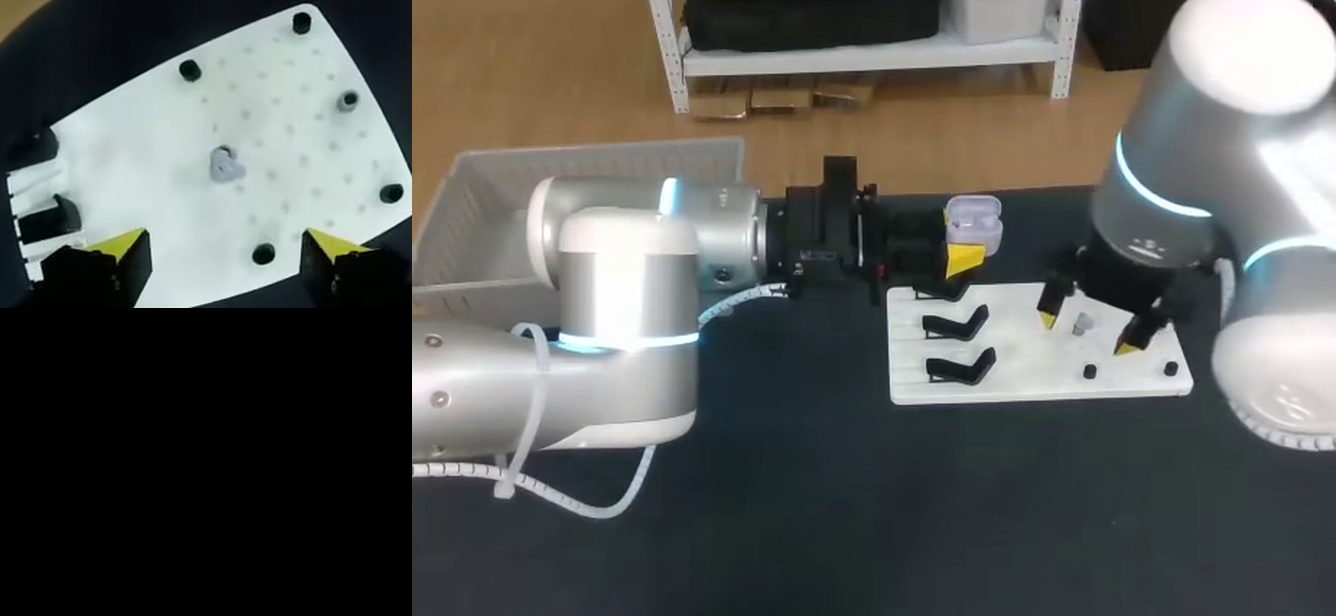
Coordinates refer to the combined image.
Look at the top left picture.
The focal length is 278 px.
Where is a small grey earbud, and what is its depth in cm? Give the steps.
Position in the image: (225, 165)
Endpoints: (227, 147), (227, 182)
Size in the image = 182 - 147 = 35 px
Actual size ≈ 1.8 cm
Distance from the camera = focal length × actual size / size in the image = 278 × 1.8 / 35 = 14.3 cm
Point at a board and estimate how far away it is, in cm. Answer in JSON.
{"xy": [165, 131], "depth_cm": 17.5}
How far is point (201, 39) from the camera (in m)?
0.193
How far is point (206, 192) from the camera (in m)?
0.162
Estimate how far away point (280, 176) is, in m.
0.158
